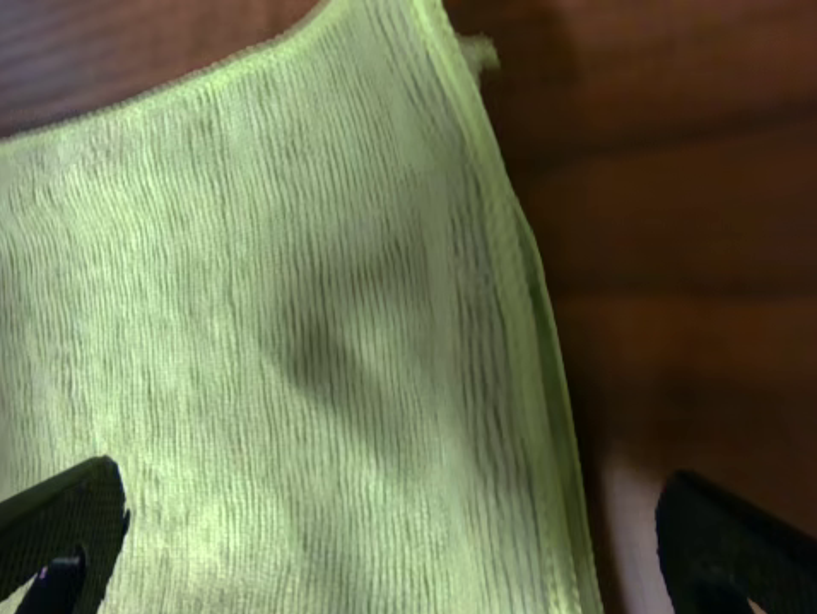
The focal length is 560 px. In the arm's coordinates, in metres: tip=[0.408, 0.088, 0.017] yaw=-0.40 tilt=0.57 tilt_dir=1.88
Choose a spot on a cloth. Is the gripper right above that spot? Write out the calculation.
Cloth: pixel (200, 284)
Spot straight below the gripper: (434, 468)
Error right in the image ≈ -0.062 m
Error up in the image ≈ 0.039 m
Image right, in the arm's axes = (cos(yaw), sin(yaw)) = (cos(-0.40), sin(-0.40)) = (0.921, -0.389)
Image up, in the arm's axes = (-sin(yaw), cos(yaw)) = (0.389, 0.921)
Move = error right × image right + error up × image up = -0.062 × (0.921, -0.389) + 0.039 × (0.389, 0.921) = (-0.042, 0.060) m
Target = tip + move = (0.408, 0.088) + (-0.042, 0.060) = (0.366, 0.148) m
Distance to move = √((-0.042)² + 0.060²) = 0.073 m
Lined up (within 0.02 m)? 0.073 ≥ 0.02, so no
